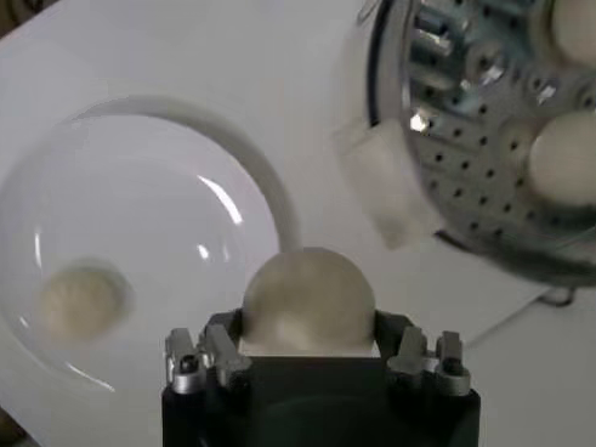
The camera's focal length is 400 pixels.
Estimate how far the surface at (x=204, y=279) lies from the surface at (x=279, y=21) in the physical scene.
(A) 105 cm
(B) 30 cm
(C) 56 cm
Answer: (B)
checking depth order, the surface at (x=594, y=103) or the surface at (x=389, y=220) nearer the camera?
(A) the surface at (x=594, y=103)
(B) the surface at (x=389, y=220)
Answer: (B)
How far is the surface at (x=22, y=179) from the surface at (x=389, y=220)?
(A) 118 cm
(B) 38 cm
(C) 22 cm
(D) 67 cm
Answer: (B)
From this vantage point, how far off is the surface at (x=193, y=91)?
(A) 43 cm
(B) 151 cm
(C) 80 cm
Answer: (A)
Give me the depth of the surface at (x=216, y=262).
(A) 47 cm
(B) 23 cm
Answer: (A)
distance camera the surface at (x=204, y=279)
(A) 141 cm
(B) 81 cm
(C) 47 cm
Answer: (C)
